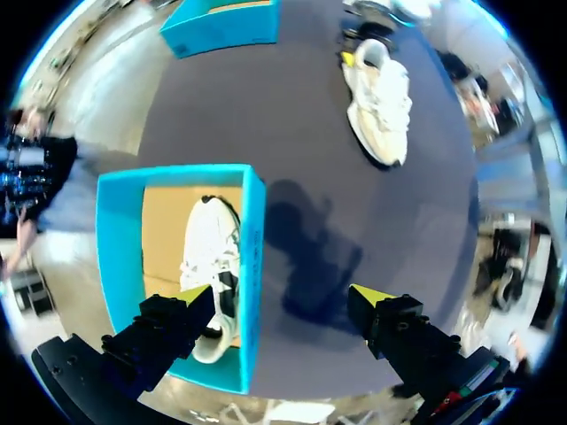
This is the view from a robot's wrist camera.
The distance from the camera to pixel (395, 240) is 341 millimeters.
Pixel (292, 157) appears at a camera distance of 344 millimeters.
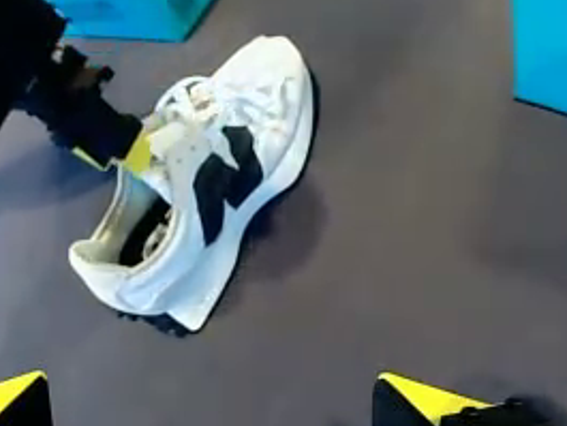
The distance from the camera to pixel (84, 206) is 500 millimeters.
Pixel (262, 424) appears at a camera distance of 323 millimeters.
